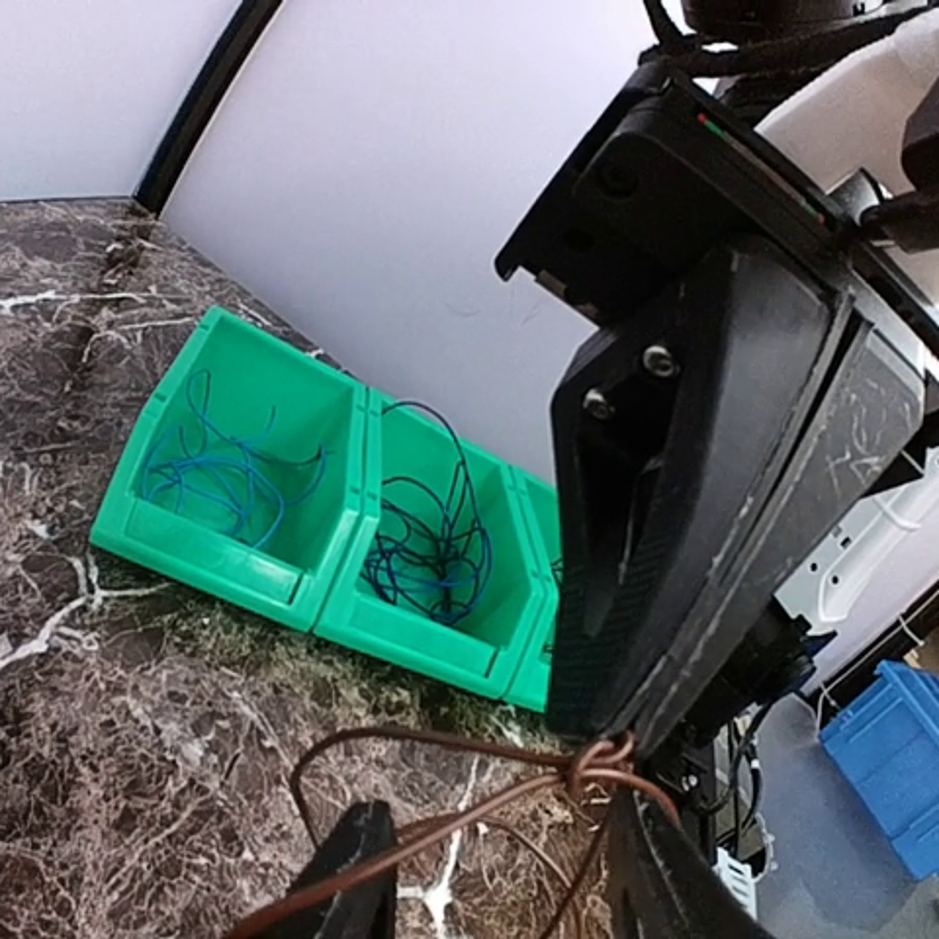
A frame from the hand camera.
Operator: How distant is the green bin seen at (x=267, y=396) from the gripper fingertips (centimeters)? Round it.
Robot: The gap is 38 cm.
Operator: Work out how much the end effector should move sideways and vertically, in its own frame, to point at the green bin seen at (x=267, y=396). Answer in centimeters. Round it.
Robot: Move the gripper 15 cm to the left and 4 cm down.
